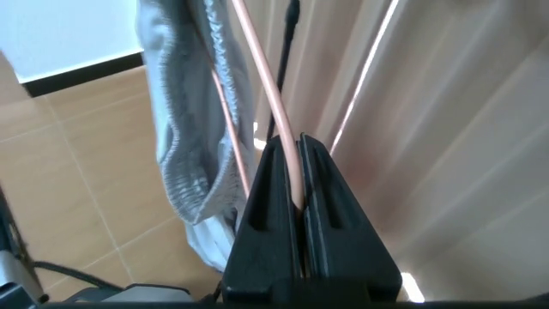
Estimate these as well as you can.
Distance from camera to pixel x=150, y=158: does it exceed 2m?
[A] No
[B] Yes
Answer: A
